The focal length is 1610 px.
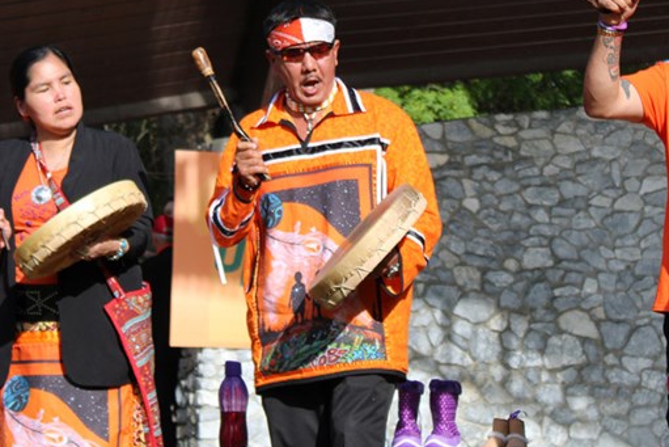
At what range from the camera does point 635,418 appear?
1101 cm

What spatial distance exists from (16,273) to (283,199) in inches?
33.3

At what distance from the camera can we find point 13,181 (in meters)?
4.89

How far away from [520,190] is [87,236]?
698 cm

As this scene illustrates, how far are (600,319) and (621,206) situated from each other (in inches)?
31.0

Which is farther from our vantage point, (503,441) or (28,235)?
(503,441)

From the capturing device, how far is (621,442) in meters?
11.0

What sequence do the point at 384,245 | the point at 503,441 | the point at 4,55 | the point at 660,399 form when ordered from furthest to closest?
the point at 660,399 → the point at 4,55 → the point at 503,441 → the point at 384,245

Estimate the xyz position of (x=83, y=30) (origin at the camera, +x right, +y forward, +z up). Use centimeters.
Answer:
(-138, 877, 106)

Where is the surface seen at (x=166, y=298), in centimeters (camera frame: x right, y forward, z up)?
(-96, 916, -43)

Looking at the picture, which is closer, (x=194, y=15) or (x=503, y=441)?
(x=503, y=441)

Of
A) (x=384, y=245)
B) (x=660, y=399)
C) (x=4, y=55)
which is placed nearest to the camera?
(x=384, y=245)

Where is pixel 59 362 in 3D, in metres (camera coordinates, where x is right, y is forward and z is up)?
(-0.81, 4.70, -0.41)

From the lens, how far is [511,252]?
1123 cm

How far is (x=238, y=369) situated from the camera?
6541 mm

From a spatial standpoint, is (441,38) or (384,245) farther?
(441,38)

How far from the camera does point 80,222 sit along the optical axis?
4.50m

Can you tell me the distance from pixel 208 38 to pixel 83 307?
4.79 m

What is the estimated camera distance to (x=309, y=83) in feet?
15.5

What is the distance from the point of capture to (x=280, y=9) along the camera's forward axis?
15.5 ft

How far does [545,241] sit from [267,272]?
6.78 metres

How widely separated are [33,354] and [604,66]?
185 centimetres

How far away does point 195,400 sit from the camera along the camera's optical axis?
10598 mm
